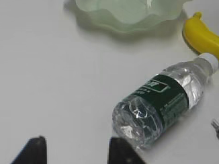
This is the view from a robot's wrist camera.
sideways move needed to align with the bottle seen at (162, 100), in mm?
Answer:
My estimate is 103 mm right.
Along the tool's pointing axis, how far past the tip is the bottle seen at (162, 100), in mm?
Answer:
Around 241 mm to go.
